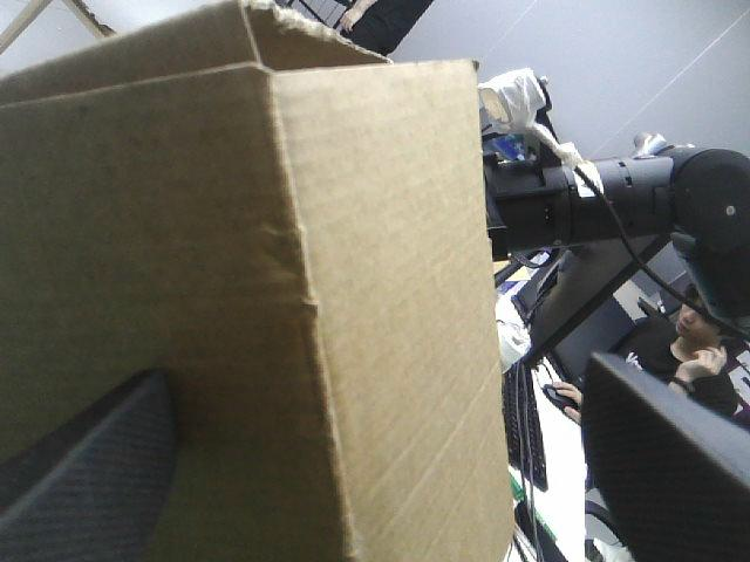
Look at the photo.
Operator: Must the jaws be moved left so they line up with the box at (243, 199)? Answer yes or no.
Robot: yes
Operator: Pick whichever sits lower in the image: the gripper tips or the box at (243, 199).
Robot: the gripper tips
